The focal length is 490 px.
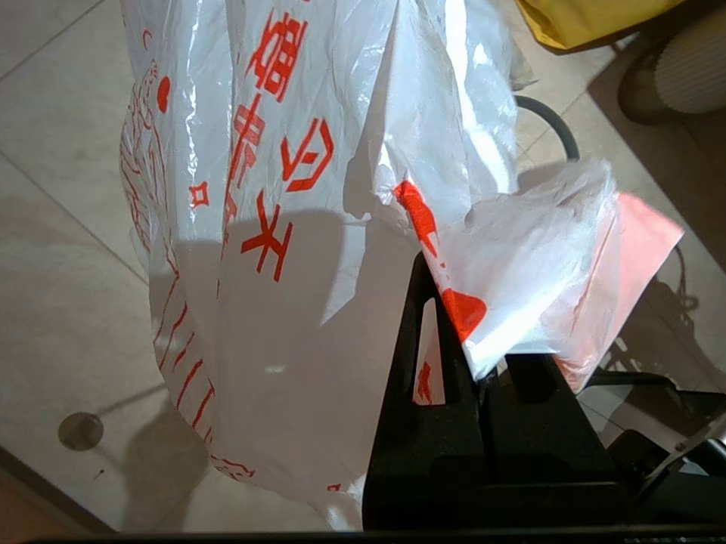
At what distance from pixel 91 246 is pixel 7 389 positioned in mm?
235

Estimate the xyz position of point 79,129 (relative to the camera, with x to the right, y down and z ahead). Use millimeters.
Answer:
(-420, -211, 770)

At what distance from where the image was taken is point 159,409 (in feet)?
2.585

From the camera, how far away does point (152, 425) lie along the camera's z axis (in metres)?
0.786

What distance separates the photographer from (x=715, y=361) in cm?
94.6

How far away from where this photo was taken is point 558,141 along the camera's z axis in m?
0.885

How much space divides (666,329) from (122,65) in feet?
3.486

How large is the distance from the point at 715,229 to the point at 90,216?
1143mm

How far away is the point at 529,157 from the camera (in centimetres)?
87.0

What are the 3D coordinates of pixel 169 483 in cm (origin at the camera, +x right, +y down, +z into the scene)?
(-30.2, 33.2, 79.0)

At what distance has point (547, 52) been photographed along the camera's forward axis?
0.878 m

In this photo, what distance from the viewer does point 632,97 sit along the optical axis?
86.4 cm

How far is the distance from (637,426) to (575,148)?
50.8cm

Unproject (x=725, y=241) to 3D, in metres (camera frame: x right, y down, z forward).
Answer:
(0.753, -0.064, 0.952)

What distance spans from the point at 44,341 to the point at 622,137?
3.426 ft

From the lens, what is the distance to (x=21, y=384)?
0.756m

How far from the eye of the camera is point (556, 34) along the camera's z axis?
2.740ft

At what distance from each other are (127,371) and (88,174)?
0.301 metres
